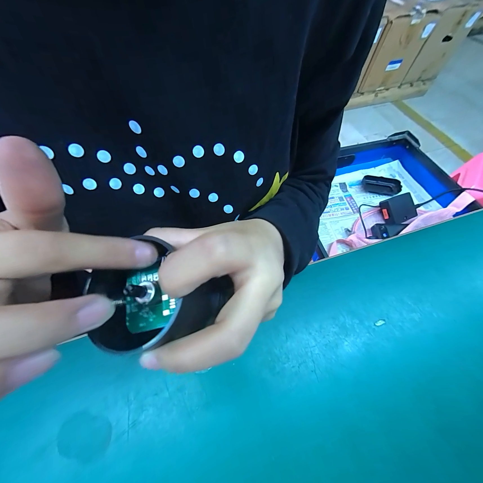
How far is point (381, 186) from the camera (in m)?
0.636
